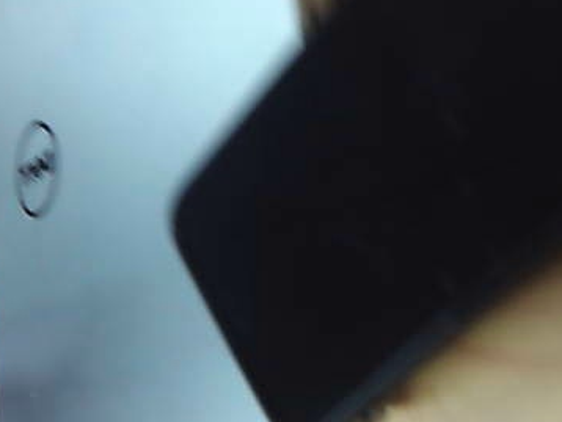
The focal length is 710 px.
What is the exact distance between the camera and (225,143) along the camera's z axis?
0.187 meters

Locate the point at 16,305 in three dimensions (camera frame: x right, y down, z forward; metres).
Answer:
(-0.113, 0.040, 0.318)

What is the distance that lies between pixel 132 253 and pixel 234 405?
0.233 feet

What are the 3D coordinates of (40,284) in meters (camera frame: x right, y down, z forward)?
(-0.097, 0.030, 0.300)

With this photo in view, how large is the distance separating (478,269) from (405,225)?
1.8 cm

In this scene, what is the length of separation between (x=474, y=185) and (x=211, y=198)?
0.246 feet

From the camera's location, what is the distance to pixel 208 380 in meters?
0.210

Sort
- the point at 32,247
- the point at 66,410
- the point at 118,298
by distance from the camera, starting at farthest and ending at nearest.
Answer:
the point at 32,247, the point at 66,410, the point at 118,298

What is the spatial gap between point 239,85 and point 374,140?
6.1cm

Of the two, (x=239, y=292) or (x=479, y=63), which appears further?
(x=239, y=292)

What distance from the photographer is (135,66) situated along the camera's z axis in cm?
24.8

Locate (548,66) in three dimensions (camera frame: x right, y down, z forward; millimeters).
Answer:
(52, -28, 136)

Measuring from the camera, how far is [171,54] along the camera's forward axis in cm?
23.1

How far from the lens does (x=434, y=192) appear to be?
14.5cm

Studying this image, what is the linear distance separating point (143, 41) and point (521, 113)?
148mm

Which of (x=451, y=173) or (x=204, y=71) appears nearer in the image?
(x=451, y=173)

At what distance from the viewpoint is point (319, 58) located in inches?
6.61

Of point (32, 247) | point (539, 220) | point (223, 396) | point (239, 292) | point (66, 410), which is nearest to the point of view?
point (539, 220)

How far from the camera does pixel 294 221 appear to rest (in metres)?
0.169

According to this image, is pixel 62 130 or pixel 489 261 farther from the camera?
pixel 62 130

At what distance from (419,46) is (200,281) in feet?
0.272

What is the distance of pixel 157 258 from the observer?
233 millimetres

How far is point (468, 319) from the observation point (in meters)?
0.141
